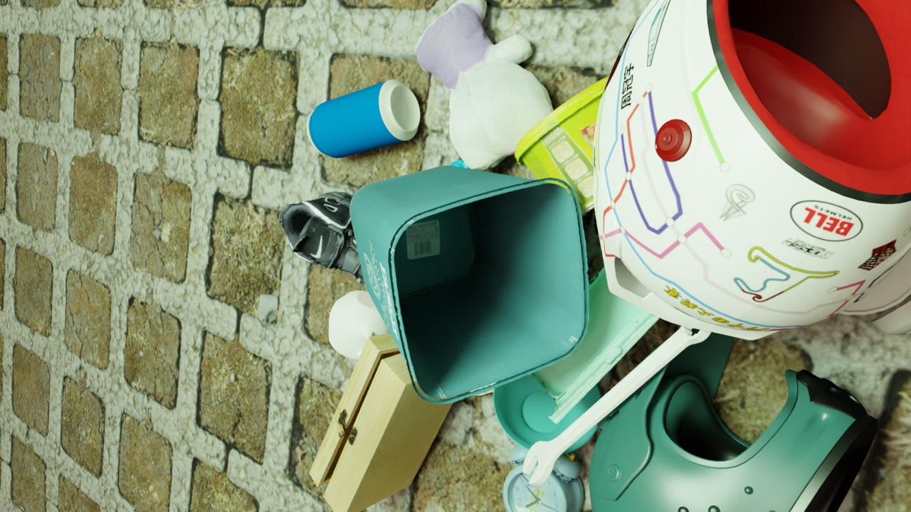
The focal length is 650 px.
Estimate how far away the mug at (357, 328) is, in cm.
87.7
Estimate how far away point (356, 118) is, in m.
0.83
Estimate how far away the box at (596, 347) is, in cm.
68.2
